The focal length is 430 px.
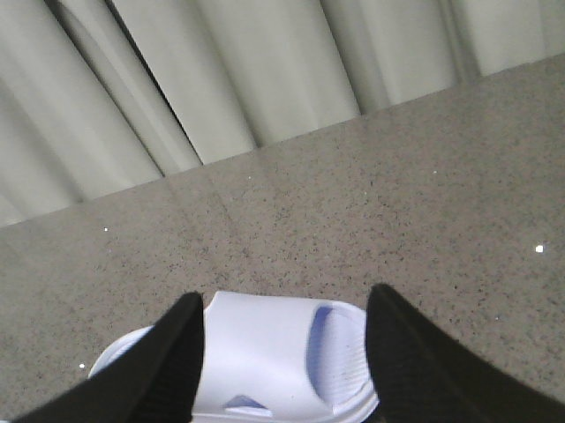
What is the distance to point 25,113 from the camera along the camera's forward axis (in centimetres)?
70.1

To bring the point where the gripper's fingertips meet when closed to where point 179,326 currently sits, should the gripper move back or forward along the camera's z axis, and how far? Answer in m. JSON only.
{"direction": "back", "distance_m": 0.025}

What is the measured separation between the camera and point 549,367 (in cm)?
25.2

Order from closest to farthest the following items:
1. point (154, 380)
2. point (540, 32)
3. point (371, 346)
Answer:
point (154, 380) → point (371, 346) → point (540, 32)

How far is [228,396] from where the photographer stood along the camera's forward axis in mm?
270

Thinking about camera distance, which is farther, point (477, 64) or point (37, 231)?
point (37, 231)

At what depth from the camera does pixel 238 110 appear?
65.2 cm

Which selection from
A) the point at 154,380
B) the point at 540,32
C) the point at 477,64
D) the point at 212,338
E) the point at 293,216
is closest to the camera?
the point at 154,380

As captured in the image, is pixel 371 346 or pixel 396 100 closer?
pixel 371 346

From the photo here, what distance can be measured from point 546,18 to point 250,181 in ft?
1.39

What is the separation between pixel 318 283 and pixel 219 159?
365 millimetres

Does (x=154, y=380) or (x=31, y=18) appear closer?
(x=154, y=380)

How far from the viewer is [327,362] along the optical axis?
29.1cm

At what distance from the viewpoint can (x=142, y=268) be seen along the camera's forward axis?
1.677 feet

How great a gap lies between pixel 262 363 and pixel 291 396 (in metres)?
0.03

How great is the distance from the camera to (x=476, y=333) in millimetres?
286

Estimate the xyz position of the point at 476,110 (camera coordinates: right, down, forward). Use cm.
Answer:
(22.8, -11.0, 52.1)

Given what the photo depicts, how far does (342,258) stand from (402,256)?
54 mm

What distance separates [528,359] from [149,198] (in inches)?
21.88

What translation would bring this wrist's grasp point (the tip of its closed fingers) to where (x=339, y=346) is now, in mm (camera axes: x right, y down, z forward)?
(36, 67, 180)

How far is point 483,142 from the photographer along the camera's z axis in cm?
46.2

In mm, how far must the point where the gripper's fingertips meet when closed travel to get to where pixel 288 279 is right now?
285

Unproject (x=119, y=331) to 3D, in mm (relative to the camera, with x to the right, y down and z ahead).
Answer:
(-164, 128, 429)

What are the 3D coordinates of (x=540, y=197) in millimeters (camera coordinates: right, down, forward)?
(213, -4, 365)

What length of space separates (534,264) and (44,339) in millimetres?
474

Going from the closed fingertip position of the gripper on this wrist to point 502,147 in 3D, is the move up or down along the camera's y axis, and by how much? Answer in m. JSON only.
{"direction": "up", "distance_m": 0.087}

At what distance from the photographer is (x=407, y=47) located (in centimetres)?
57.0
